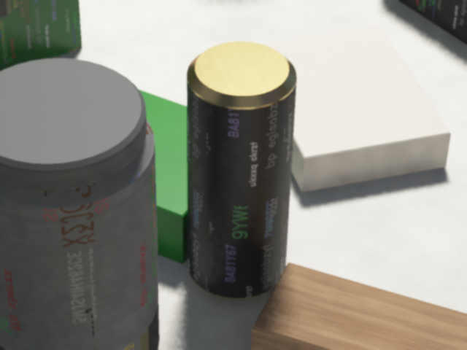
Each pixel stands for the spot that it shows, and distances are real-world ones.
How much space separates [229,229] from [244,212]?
14mm

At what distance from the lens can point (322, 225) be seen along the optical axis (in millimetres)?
770

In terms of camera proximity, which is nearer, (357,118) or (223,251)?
(223,251)

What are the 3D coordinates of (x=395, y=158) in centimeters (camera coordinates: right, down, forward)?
(9.4, -1.0, 79.5)

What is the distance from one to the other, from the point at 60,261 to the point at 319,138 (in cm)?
23.6

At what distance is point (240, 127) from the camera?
0.65 metres

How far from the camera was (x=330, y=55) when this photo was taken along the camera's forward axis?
85.3 centimetres

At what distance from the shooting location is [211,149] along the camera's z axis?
0.66 m

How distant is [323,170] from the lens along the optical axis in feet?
2.58

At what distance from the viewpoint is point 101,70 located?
0.62 m

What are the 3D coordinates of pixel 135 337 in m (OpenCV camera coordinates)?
(-0.047, 0.077, 0.650)

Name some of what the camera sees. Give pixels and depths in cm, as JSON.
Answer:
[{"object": "can", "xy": [238, 168], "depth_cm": 66.1}]

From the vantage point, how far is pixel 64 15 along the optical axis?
0.88 m

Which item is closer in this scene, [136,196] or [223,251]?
[136,196]

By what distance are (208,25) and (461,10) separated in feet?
0.55

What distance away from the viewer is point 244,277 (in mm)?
708

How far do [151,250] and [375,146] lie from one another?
199 mm

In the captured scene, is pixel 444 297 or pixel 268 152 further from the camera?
pixel 444 297
